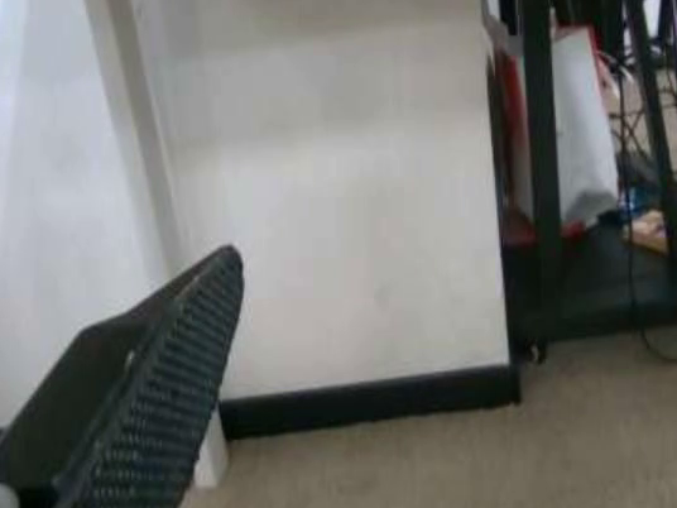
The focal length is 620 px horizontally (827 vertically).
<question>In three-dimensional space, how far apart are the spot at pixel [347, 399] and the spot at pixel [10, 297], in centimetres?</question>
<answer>~51 cm</answer>
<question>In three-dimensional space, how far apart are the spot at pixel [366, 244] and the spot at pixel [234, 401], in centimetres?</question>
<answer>~28 cm</answer>
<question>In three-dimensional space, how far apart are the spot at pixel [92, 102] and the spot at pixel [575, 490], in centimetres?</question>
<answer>~74 cm</answer>
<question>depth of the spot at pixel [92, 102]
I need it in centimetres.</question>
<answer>89 cm or so.</answer>
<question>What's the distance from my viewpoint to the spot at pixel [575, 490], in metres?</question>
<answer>0.73 m, roughly.</answer>
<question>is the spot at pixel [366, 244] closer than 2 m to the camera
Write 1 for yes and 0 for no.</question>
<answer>1</answer>
